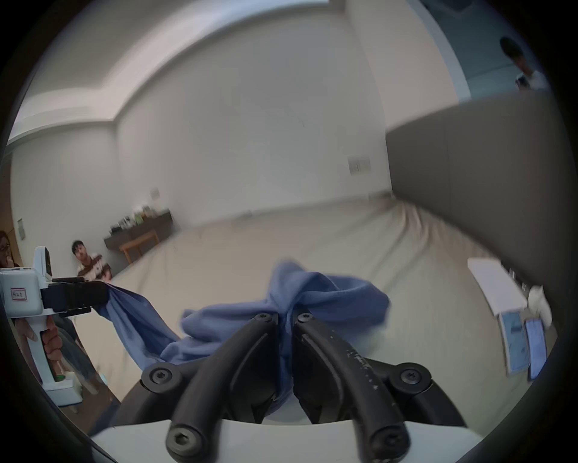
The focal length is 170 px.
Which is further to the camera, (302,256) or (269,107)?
(269,107)

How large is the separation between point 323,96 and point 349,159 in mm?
569

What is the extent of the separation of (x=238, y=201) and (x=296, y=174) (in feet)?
1.88

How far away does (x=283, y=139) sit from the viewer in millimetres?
1248

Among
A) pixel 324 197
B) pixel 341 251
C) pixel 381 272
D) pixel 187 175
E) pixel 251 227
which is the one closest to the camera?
pixel 381 272

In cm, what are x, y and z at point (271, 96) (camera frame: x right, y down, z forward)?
(-14.6, -111.5, 111.5)

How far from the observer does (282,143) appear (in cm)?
126.2

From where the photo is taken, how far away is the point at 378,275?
432mm

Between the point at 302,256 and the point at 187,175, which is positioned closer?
the point at 302,256

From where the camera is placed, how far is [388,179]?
121.4cm

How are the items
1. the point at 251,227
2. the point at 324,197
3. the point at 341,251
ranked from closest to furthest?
1. the point at 341,251
2. the point at 251,227
3. the point at 324,197

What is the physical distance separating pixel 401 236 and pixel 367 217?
0.29 m

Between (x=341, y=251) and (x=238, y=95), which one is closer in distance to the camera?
(x=341, y=251)

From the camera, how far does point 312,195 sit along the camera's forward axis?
4.545ft

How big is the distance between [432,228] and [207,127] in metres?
1.82

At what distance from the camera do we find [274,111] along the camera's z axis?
45.96 inches

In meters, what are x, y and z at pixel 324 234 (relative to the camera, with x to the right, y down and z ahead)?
(0.160, 0.013, 0.771)

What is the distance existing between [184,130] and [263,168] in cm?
97.6

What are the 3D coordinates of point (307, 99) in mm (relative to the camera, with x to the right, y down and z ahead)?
(148, -1050, 1090)

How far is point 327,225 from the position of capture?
880 millimetres

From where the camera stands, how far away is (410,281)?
0.37 meters

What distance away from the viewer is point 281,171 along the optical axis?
1.35 metres

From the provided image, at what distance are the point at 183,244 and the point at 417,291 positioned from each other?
53.02 inches
